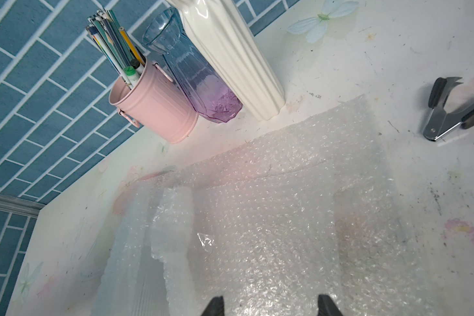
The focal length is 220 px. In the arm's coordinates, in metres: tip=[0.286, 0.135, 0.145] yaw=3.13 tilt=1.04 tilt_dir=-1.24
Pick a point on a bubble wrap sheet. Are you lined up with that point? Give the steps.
Bubble wrap sheet: pixel (287, 214)
Going straight down, the gripper lands at: (338, 304)
Offset right in the picture: about -0.046 m
Offset up in the picture: about 0.086 m
Picture right, in the arm's axes = (cos(yaw), sin(yaw)) = (cos(3.13), sin(3.13)) = (-1.000, 0.012)
Picture up, in the arm's axes = (-sin(yaw), cos(yaw)) = (-0.012, -1.000)
Move = offset right * picture right + offset up * picture up = -0.046 * (-1.000, 0.012) + 0.086 * (-0.012, -1.000) = (0.045, -0.087) m
New position = tip + move = (0.286, 0.135) + (0.045, -0.087) = (0.331, 0.048) m
Distance to move = sqrt(0.045^2 + (-0.087)^2) = 0.098 m
Lined up (within 0.02 m)? 0.098 >= 0.02, so no
